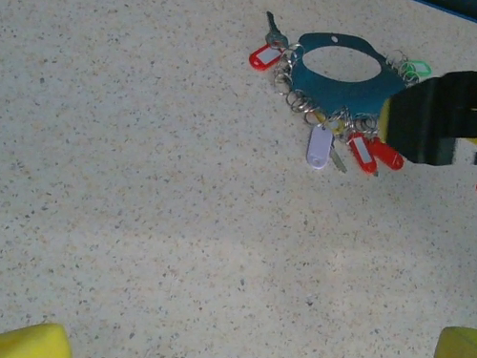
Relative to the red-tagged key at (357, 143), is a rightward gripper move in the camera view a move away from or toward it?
Toward
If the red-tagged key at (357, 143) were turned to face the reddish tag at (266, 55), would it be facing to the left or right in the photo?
Left
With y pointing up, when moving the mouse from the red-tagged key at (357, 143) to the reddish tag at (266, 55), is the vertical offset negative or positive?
Positive
